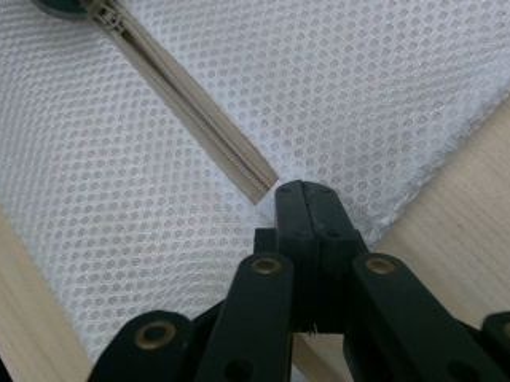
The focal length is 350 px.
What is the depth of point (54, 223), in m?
0.129
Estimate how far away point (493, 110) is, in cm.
10.9
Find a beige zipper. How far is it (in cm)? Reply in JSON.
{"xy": [198, 126], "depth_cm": 12.7}
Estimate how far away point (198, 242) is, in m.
0.118
